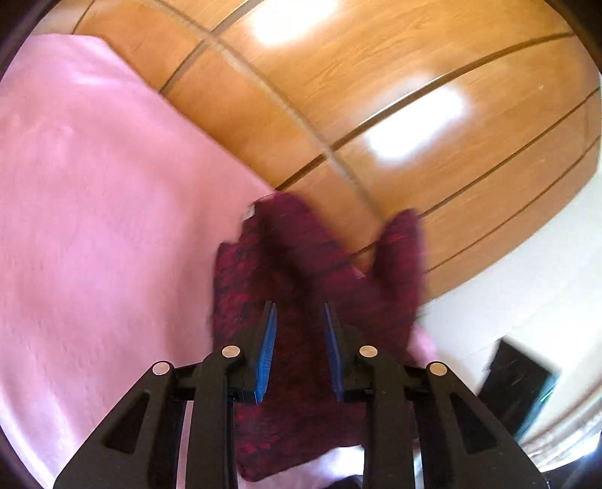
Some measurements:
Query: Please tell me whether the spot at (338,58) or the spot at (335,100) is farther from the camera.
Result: I think the spot at (335,100).
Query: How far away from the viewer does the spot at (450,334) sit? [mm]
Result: That's 1068 mm.
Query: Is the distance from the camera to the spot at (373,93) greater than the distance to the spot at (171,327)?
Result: yes
